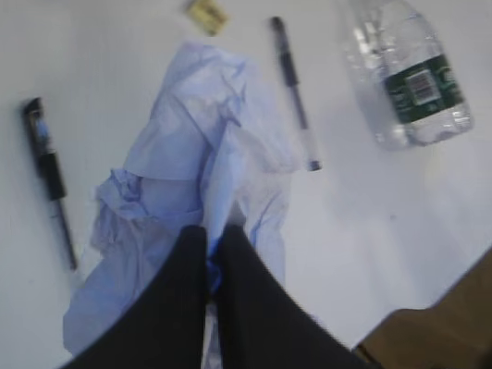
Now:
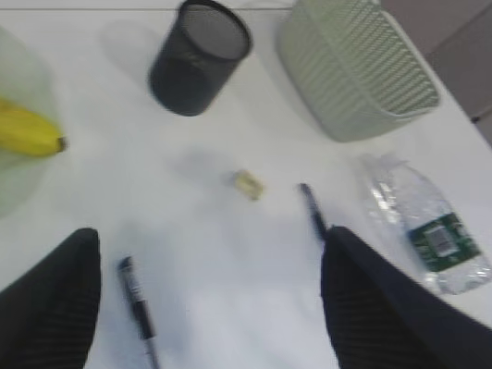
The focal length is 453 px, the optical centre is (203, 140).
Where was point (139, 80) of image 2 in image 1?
out of view
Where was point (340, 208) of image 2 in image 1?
[314, 50]
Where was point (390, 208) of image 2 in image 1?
[371, 52]
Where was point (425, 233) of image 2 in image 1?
[406, 79]
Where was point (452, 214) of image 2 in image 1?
[441, 56]
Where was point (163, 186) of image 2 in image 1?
[90, 12]
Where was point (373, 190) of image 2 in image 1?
[356, 31]
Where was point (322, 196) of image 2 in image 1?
[294, 36]
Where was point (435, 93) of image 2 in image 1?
out of view
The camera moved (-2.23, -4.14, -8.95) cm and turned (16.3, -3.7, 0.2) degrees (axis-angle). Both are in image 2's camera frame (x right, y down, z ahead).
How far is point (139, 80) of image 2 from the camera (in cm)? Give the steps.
Same point in image 1: out of view, so can't triangulate
Depth ≈ 51.3 cm
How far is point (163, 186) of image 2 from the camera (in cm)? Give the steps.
Same point in image 1: (90, 12)
Lens distortion: small
Corrected for the turn = (90, 12) rotated by (-16.3, 3.7, -0.2) degrees = (124, 145)
Shift in y = 145 - 186 = -41 px
Pixels from centre = 145 - 140 = 5 px
Depth = (focal length × move down - pixels from centre × move ahead) / shift = (453 × (-4.14) - 5 × (-8.95)) / (-41) = (-1875.42 - (-44.75)) / (-41) = -1830.67 / (-41) = 44.7 cm
